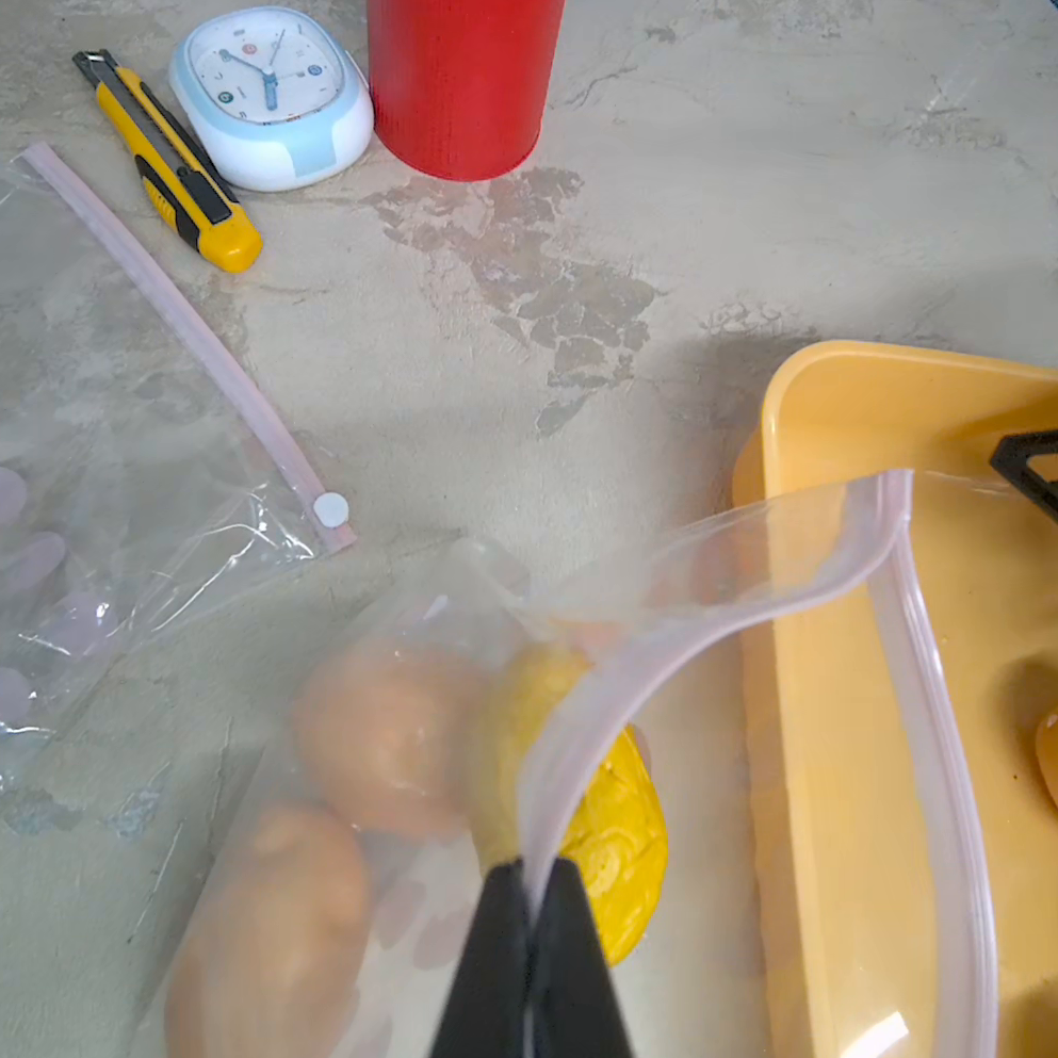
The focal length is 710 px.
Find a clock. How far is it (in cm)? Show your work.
Position in the image: (271, 88)
Edge pixels: (229, 14), (320, 178)
Size in the image = √((320 − 229)² + (178 − 14)²) = 188 px
Physical size ≈ 10.4 cm
Depth = focal length × physical size ÷ size in the image = 710 × 10.4 ÷ 188 = 39.3 cm
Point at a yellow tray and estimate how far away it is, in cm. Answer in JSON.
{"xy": [1045, 631], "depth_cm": 36.6}
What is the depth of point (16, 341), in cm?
34.4
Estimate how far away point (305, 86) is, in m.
0.392
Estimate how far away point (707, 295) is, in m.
0.426
